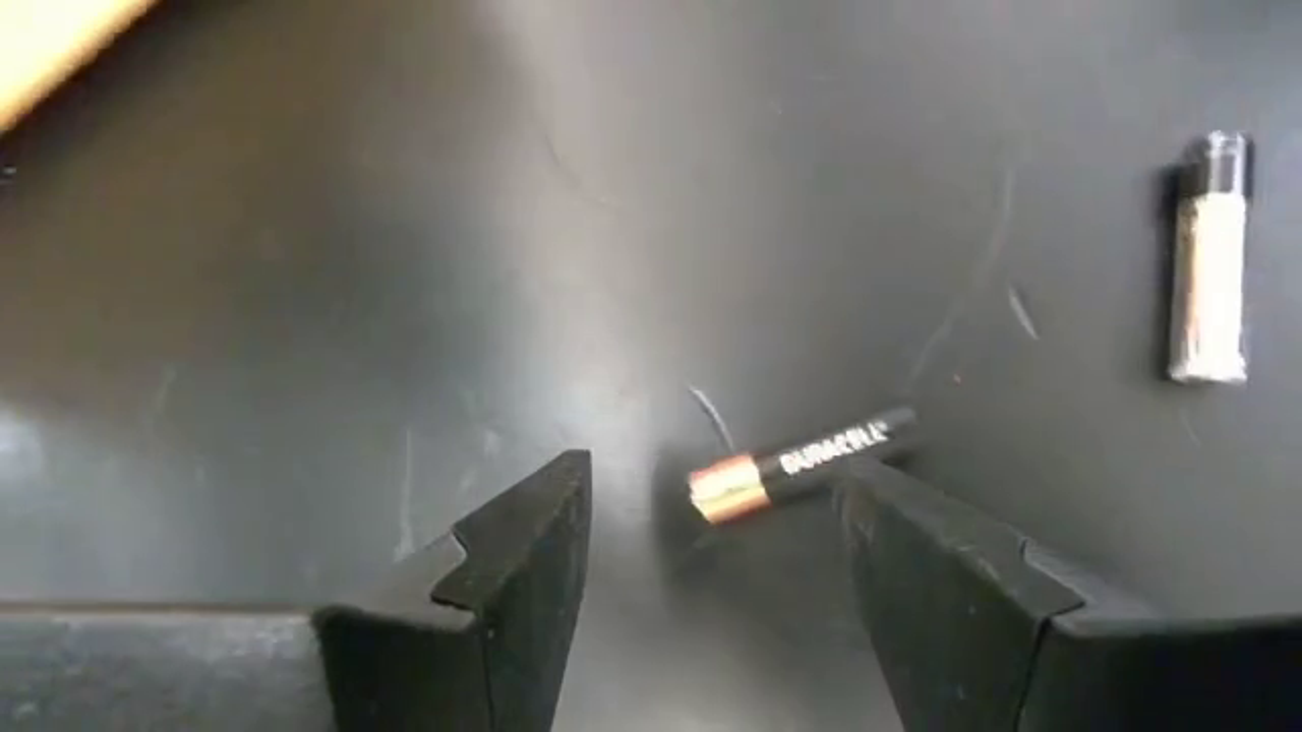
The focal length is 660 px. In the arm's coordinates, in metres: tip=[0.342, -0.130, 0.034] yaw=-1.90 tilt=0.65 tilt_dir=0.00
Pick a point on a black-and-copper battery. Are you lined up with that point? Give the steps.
Black-and-copper battery: at (800, 462)
Spot straight below the gripper: (739, 500)
Gap right in the picture ≈ 0.013 m
Gap up in the picture ≈ 0.008 m
Picture right, in the arm's axes = (cos(yaw), sin(yaw)) = (cos(-1.90), sin(-1.90)) = (-0.323, -0.946)
Picture up, in the arm's axes = (-sin(yaw), cos(yaw)) = (0.946, -0.323)
Move = gap right · picture right + gap up · picture up = 0.013 · (-0.323, -0.946) + 0.008 · (0.946, -0.323) = (0.003, -0.015) m
Goal = tip + move = (0.342, -0.130) + (0.003, -0.015) = (0.345, -0.145) m
Length of the move = √(0.003² + (-0.015)²) = 0.015 m
Lined up (within 0.02 m)? 0.015 < 0.02, so yes
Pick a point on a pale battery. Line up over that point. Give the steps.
Pale battery: at (1209, 265)
Spot straight below the gripper: (739, 500)
Gap right in the picture ≈ 0.093 m
Gap up in the picture ≈ 0.043 m
Picture right, in the arm's axes = (cos(yaw), sin(yaw)) = (cos(-1.90), sin(-1.90)) = (-0.323, -0.946)
Picture up, in the arm's axes = (-sin(yaw), cos(yaw)) = (0.946, -0.323)
Move = gap right · picture right + gap up · picture up = 0.093 · (-0.323, -0.946) + 0.043 · (0.946, -0.323) = (0.011, -0.102) m
Goal = tip + move = (0.342, -0.130) + (0.011, -0.102) = (0.353, -0.232) m
Length of the move = √(0.011² + (-0.102)²) = 0.103 m
Lined up already (within 0.02 m)? 0.103 ≥ 0.02, so no
